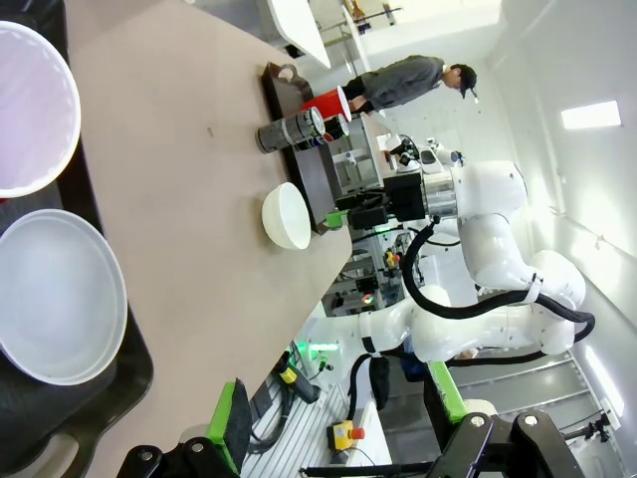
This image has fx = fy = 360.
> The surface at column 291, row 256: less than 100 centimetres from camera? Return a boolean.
true
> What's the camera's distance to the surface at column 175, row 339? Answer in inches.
14.7
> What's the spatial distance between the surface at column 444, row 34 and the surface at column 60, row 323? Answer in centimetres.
417.9
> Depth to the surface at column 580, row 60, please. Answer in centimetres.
219.6
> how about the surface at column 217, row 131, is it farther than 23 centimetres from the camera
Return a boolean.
true
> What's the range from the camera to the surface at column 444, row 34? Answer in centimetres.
326.1
